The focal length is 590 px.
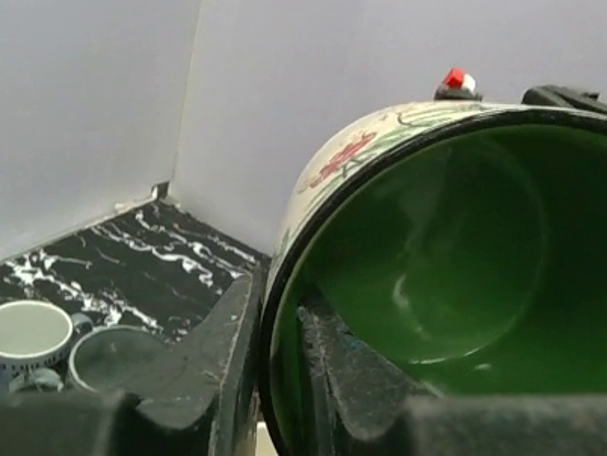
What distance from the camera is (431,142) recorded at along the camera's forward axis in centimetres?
11.2

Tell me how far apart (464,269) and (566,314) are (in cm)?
3.1

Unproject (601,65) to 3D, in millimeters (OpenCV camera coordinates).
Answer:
(291, -159, 581)

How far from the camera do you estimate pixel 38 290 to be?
62.3 cm

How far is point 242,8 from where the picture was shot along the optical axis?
0.77 m

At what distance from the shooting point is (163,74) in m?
0.80

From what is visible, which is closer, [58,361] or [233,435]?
[233,435]

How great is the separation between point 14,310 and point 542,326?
1.377 feet

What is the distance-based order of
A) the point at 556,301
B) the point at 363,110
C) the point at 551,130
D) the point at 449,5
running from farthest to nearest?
the point at 363,110
the point at 449,5
the point at 556,301
the point at 551,130

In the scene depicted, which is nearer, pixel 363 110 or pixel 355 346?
pixel 355 346

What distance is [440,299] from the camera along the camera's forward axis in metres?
0.18

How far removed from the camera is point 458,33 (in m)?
0.64

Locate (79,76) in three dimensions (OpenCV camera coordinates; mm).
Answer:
(-260, -176, 675)

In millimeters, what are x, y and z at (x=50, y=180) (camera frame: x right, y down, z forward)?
(-302, -57, 696)

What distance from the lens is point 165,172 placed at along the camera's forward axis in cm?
89.8

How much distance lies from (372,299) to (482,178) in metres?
0.05

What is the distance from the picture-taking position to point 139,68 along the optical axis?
0.76 meters

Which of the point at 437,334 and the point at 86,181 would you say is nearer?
the point at 437,334

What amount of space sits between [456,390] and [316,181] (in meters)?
0.08

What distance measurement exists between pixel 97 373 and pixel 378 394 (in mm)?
417

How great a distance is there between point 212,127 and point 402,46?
0.31m

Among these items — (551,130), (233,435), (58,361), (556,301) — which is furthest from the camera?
(58,361)

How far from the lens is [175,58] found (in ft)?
2.66
